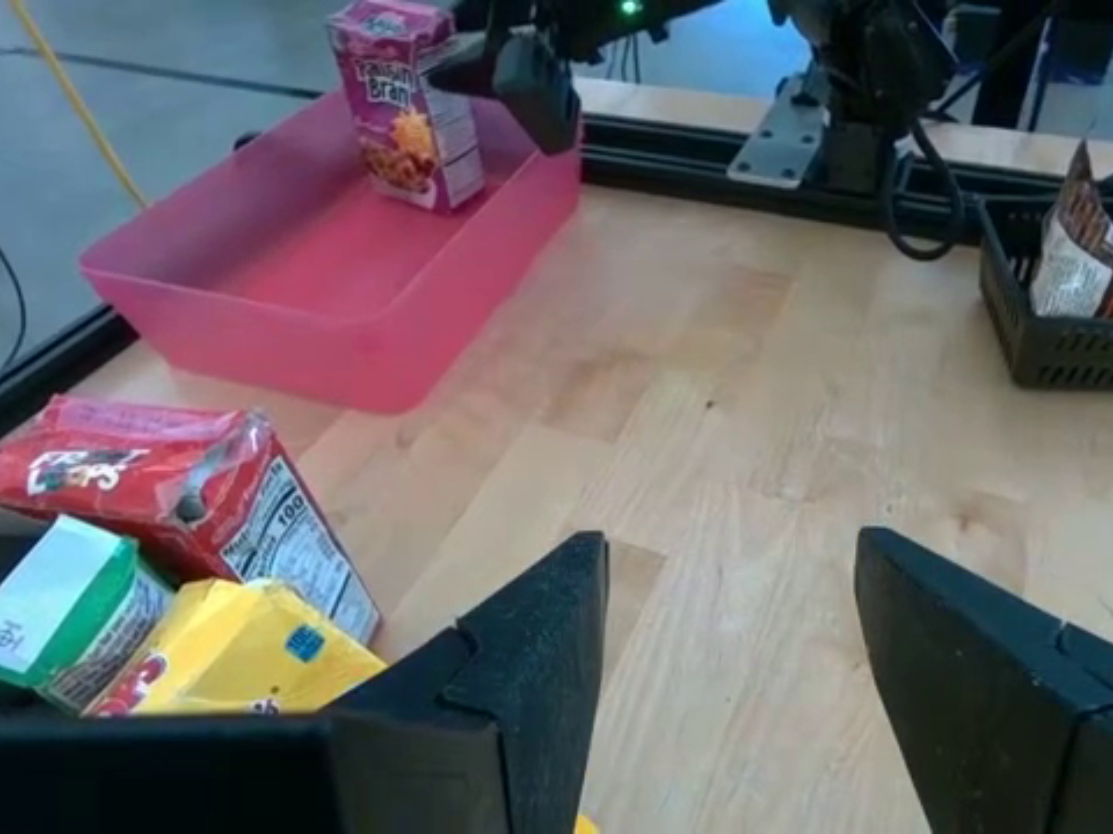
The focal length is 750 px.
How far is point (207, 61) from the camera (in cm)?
326.6
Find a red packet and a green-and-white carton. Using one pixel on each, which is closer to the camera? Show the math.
Red packet: pixel (142, 473), depth ≈ 19.1 cm
Green-and-white carton: pixel (49, 608), depth ≈ 16.0 cm
Compare the depths: 16.0 < 19.1
Answer: green-and-white carton
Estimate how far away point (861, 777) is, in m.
0.250
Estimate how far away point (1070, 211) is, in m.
0.353
